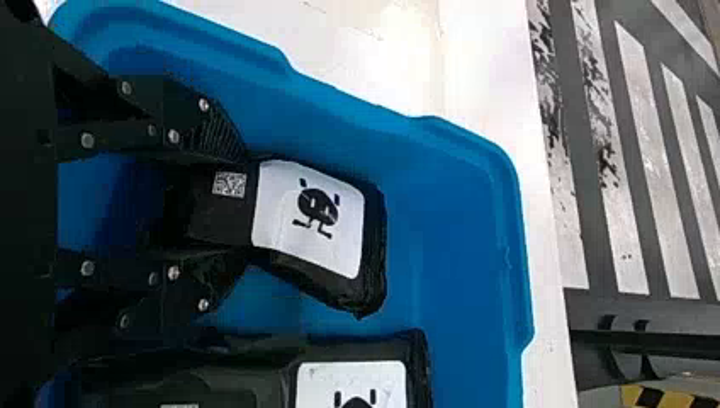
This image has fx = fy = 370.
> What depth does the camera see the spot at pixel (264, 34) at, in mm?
around 234 millimetres
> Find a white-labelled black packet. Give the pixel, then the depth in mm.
(309, 221), 177 millimetres
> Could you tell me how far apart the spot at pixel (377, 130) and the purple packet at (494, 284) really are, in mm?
This photo doesn't show any purple packet.
